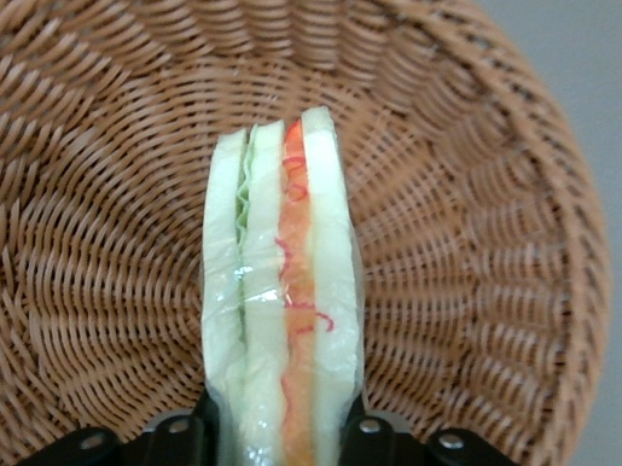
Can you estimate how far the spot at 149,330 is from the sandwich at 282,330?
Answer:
Approximately 4.5 inches.
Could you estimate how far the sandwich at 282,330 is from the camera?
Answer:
Approximately 5.3 inches.
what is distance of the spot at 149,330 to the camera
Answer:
Approximately 8.8 inches.
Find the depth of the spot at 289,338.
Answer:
Approximately 5.3 inches.
